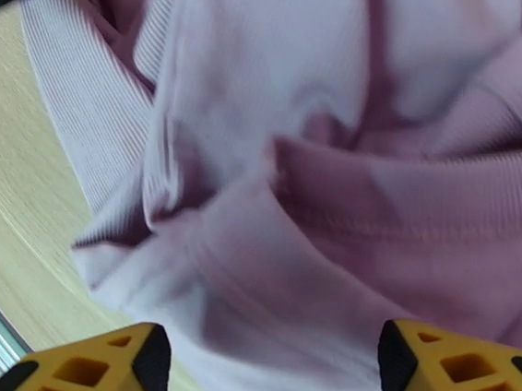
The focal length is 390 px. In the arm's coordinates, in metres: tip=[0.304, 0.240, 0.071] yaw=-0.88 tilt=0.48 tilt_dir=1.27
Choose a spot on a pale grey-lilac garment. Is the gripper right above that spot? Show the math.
Pale grey-lilac garment: pixel (329, 135)
Spot straight below the gripper: (285, 333)
Error right in the image ≈ 0.007 m
Error up in the image ≈ 0.051 m
Image right, in the arm's axes = (cos(yaw), sin(yaw)) = (cos(-0.88), sin(-0.88)) = (0.637, -0.771)
Image up, in the arm's axes = (-sin(yaw), cos(yaw)) = (0.771, 0.637)
Move = error right × image right + error up × image up = 0.007 × (0.637, -0.771) + 0.051 × (0.771, 0.637) = (0.044, 0.027) m
Goal = tip + move = (0.304, 0.240) + (0.044, 0.027) = (0.348, 0.267) m
Length of the move = √(0.044² + 0.027²) = 0.052 m
Lined up (within 0.02 m)? 0.052 ≥ 0.02, so no
